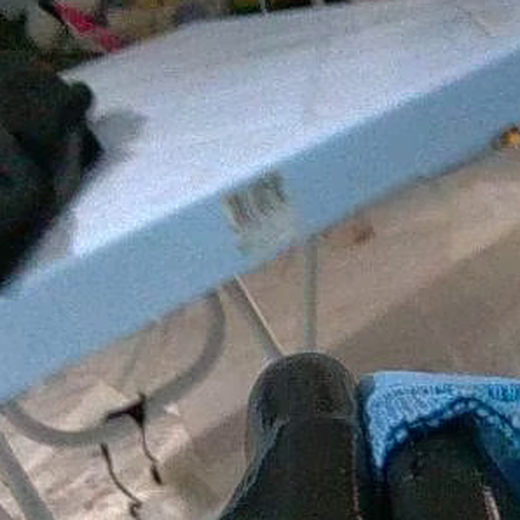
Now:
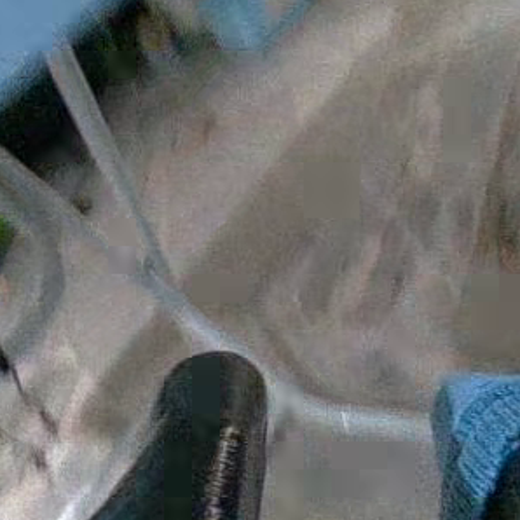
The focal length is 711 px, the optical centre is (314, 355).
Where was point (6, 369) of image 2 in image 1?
[140, 419]
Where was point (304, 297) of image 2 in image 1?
hidden
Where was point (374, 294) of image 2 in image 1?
hidden
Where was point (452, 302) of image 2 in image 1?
out of view
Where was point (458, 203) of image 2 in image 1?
out of view
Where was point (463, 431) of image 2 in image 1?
on the gripper
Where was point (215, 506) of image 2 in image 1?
on the gripper
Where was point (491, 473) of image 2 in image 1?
on the gripper
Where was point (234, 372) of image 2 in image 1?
on the gripper
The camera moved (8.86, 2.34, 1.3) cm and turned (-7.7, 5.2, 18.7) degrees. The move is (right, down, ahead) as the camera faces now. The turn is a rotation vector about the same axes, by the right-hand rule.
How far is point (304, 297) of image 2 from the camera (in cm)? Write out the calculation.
Same point in image 1: hidden, so can't triangulate
Depth ≈ 125.3 cm
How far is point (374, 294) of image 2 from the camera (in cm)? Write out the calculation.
Same point in image 1: hidden, so can't triangulate
Depth ≈ 117.7 cm
